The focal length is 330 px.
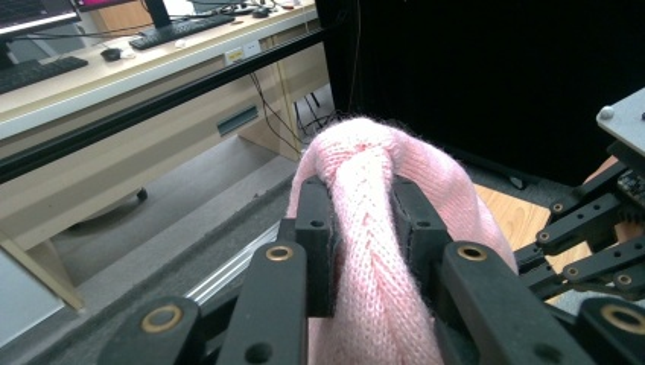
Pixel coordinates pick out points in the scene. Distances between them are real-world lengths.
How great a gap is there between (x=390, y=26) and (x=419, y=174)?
1484 millimetres

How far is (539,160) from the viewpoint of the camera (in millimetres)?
1323

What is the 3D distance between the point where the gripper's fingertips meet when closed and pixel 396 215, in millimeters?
26

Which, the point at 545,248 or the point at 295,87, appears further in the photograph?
the point at 295,87

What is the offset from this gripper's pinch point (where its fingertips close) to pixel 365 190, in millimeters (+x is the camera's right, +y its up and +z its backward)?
(3, 5, 20)

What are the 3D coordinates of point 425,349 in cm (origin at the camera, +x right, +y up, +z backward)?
(2.2, -3.6, -7.2)

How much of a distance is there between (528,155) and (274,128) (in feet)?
3.84

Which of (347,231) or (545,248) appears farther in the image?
(545,248)

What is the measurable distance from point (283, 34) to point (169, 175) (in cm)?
100.5

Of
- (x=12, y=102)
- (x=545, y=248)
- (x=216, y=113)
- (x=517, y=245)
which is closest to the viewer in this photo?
(x=545, y=248)

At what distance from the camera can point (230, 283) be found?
122.7 cm

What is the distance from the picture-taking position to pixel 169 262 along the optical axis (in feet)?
4.43

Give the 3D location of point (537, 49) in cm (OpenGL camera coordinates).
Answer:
(72.7, 45.2, -110.9)

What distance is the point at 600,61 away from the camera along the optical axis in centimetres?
101.8

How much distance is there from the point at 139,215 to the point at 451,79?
5.166 ft

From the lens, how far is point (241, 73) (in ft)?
3.37

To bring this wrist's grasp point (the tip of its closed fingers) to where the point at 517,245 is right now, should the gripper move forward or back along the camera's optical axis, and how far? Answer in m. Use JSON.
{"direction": "forward", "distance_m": 0.381}

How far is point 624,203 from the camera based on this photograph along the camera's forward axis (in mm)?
190

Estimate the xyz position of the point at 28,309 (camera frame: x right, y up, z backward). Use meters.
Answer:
(-0.983, -0.423, -1.094)

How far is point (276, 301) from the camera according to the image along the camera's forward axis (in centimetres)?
5.8

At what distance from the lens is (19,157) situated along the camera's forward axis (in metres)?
0.70

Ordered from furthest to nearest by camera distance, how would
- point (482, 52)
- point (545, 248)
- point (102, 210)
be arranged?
point (102, 210) > point (482, 52) > point (545, 248)

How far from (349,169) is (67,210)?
1329 millimetres

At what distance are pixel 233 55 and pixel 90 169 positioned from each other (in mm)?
664

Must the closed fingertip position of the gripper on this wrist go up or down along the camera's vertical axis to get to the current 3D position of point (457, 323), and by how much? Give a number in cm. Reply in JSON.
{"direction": "down", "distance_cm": 2.2}

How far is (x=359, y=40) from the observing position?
1.30m

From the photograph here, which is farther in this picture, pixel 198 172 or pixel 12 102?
pixel 198 172
